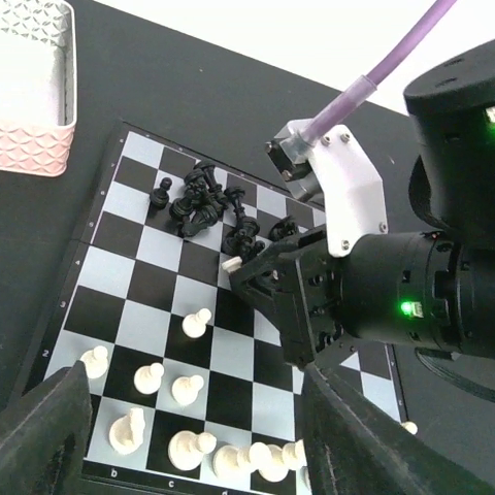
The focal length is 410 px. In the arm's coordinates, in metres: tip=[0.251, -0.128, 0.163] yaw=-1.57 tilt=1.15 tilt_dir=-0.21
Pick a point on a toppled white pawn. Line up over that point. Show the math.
Toppled white pawn: at (127, 430)
Going straight down, the gripper lands at: (77, 474)
Gap right in the image ≈ 0.021 m
Gap up in the image ≈ 0.021 m
Image right, in the arm's axes = (cos(yaw), sin(yaw)) = (cos(-1.57), sin(-1.57)) = (0.001, -1.000)
Image up, in the arm's axes = (-sin(yaw), cos(yaw)) = (1.000, 0.001)
Move = gap right × image right + gap up × image up = 0.021 × (0.001, -1.000) + 0.021 × (1.000, 0.001) = (0.021, -0.021) m
New position = tip + move = (0.251, -0.128) + (0.021, -0.021) = (0.272, -0.149) m
Length of the move = √(0.021² + (-0.021)²) = 0.030 m
Lined up already (within 0.02 m)? 0.030 ≥ 0.02, so no
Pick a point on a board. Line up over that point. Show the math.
Board: at (136, 278)
Going straight down, the gripper lands at: (77, 474)
Gap right in the image ≈ 0.018 m
Gap up in the image ≈ 0.119 m
Image right, in the arm's axes = (cos(yaw), sin(yaw)) = (cos(-1.57), sin(-1.57)) = (0.001, -1.000)
Image up, in the arm's axes = (-sin(yaw), cos(yaw)) = (1.000, 0.001)
Move = gap right × image right + gap up × image up = 0.018 × (0.001, -1.000) + 0.119 × (1.000, 0.001) = (0.119, -0.018) m
New position = tip + move = (0.251, -0.128) + (0.119, -0.018) = (0.370, -0.146) m
Length of the move = √(0.119² + (-0.018)²) = 0.120 m
Lined up already (within 0.02 m)? 0.120 ≥ 0.02, so no
